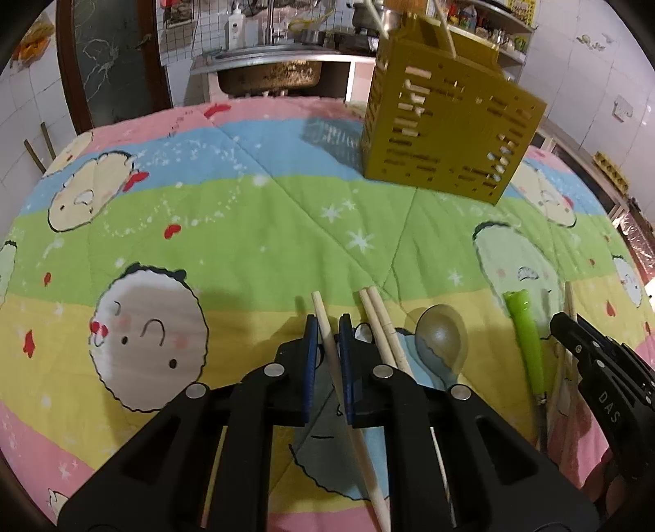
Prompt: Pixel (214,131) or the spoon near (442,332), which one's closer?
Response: The spoon near (442,332).

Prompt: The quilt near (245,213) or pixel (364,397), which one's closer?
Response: Pixel (364,397).

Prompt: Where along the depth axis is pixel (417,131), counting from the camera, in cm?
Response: Roughly 17.8 cm.

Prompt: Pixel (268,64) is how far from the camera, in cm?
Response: Roughly 73.3 cm.

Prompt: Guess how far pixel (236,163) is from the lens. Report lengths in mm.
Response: Roughly 212 mm.

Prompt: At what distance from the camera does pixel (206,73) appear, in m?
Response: Roughly 0.626 m.

